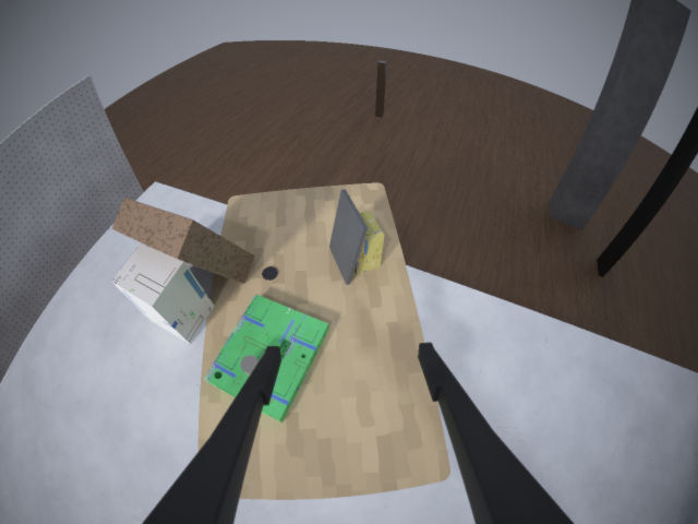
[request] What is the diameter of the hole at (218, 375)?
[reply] 0.9 cm
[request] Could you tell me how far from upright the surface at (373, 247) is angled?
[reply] 0°
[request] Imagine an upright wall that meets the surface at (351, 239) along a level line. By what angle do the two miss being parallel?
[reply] 11°
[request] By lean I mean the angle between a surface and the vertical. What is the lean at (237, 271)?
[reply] 0°
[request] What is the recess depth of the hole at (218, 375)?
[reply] 1.1 cm
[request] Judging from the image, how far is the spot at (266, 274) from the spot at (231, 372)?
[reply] 13.6 cm
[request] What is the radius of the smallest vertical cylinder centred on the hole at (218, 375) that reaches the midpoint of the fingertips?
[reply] 14.2 cm
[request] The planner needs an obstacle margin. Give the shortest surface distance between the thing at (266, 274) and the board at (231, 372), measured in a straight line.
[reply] 2.9 cm
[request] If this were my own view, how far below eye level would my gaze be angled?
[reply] 53°
